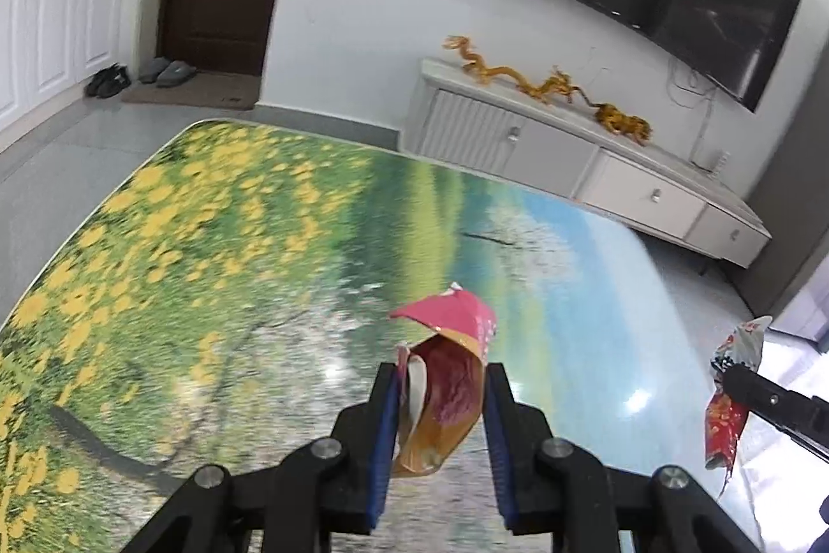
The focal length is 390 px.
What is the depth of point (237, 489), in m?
0.06
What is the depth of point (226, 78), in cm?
168.7
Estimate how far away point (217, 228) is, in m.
0.27
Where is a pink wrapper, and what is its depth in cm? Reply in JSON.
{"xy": [448, 346], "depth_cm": 12.4}
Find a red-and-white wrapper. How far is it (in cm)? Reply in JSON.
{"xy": [727, 416], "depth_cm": 17.0}
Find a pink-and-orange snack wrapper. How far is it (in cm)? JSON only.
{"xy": [445, 384], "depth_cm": 11.9}
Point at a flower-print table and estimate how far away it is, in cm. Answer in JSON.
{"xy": [193, 257], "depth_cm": 24.2}
